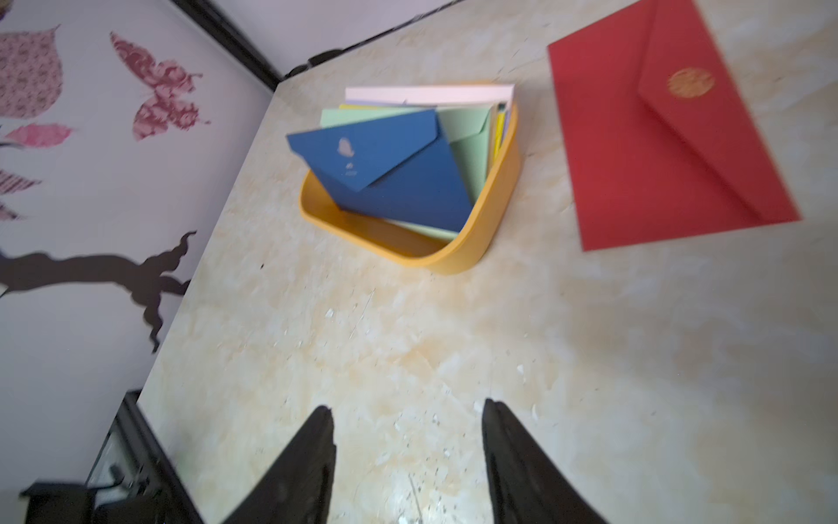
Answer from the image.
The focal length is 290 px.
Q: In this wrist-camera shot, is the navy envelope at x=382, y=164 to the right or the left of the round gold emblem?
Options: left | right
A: left
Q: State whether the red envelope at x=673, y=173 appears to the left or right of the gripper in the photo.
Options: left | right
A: right
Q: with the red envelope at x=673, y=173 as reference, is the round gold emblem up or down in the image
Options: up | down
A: up
